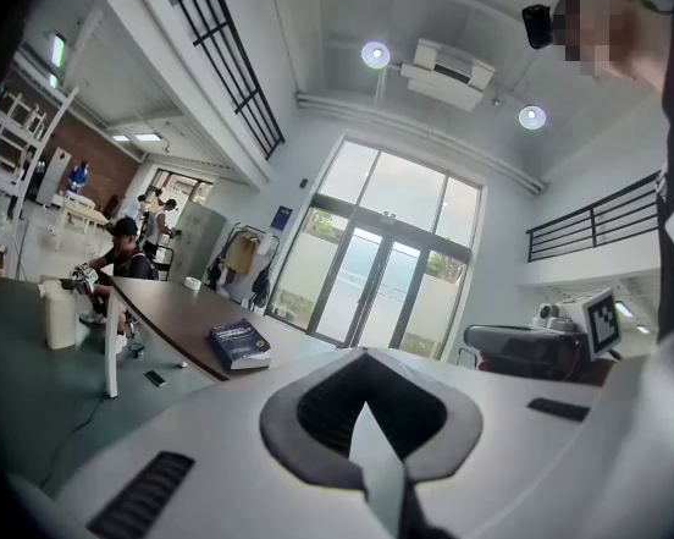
Between the surface at (526, 268) and the book at (239, 344), the one more in the foreground is the book at (239, 344).
Between the surface at (193, 281) and the surface at (255, 190), the one more in the foreground is the surface at (193, 281).
The vector from the surface at (476, 313) to the surface at (526, 268) has a length of 5.0 ft.
The z-distance from the camera to the surface at (340, 238) is 11.9 ft.
Measured from the camera, the surface at (325, 237) is 12.0 ft away.
The straight-line distance between the book at (239, 344) and the surface at (448, 158) is 15.5 ft.
The surface at (448, 158) appears at a camera distance of 10.6 ft.
